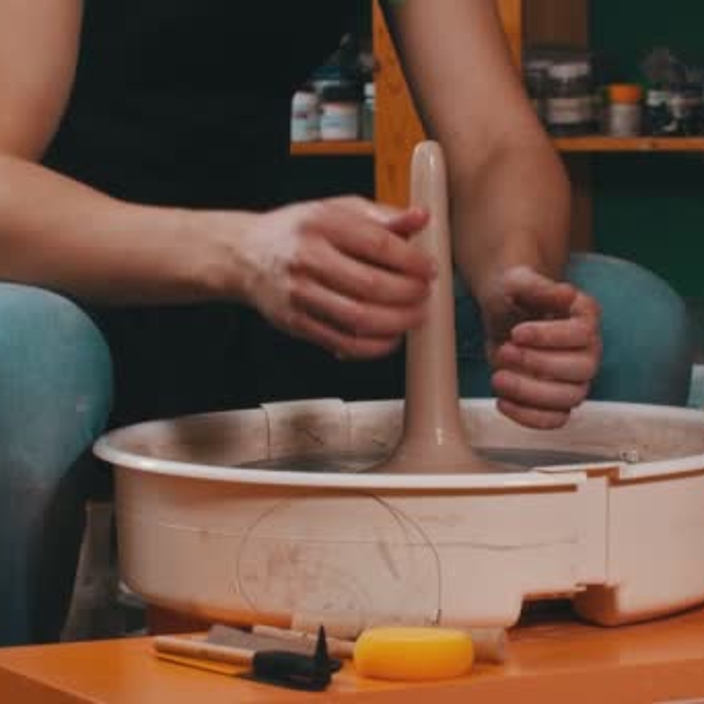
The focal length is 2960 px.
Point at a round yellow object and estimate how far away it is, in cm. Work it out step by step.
Location: (412, 653)
Opposite edges: (353, 653), (472, 653)
Size in the image = 472 - 353 = 119 px
Real size: about 8.1 cm
Depth = focal length * real size / size in the image = 2960 * 8.1 / 119 = 201.5 cm
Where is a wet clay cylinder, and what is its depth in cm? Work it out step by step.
Location: (433, 348)
Opposite edges: (433, 143), (433, 472)
Size in the image = 472 - 143 = 329 px
Real size: about 25.6 cm
Depth = focal length * real size / size in the image = 2960 * 25.6 / 329 = 230.3 cm
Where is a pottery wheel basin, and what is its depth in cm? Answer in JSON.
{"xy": [431, 530], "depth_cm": 210.2}
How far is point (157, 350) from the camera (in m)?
2.646
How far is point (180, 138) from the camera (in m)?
2.702
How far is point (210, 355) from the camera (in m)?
2.694
